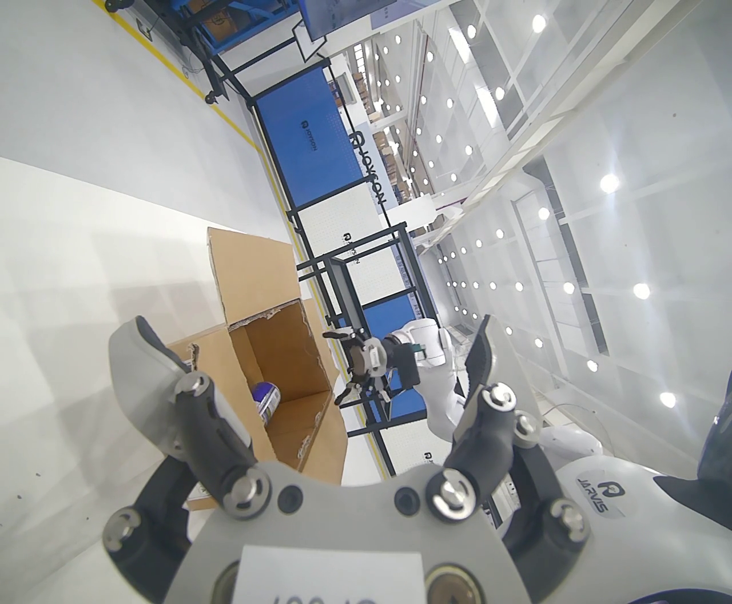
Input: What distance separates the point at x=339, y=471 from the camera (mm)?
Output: about 522 mm
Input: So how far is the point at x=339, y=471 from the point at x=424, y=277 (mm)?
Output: about 782 mm
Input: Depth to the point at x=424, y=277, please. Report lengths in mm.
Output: about 1089 mm
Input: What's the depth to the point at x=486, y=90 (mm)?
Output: about 4118 mm
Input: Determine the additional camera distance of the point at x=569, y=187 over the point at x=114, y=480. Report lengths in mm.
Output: about 3860 mm
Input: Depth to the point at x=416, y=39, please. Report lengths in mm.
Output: about 4074 mm
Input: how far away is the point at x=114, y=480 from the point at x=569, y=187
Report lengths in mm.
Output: about 5773 mm
